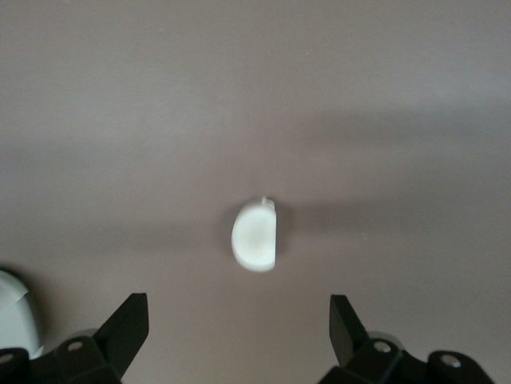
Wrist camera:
[request] How far should I advance the hand so its fingertips are level with the bun located at column 254, row 237?
[reply] Approximately 5.5 in.
[request] Give the two-axis move, ignoring depth, that centers the gripper on the bun located at column 254, row 237.
[reply] 0.3 in right; 0.4 in up.
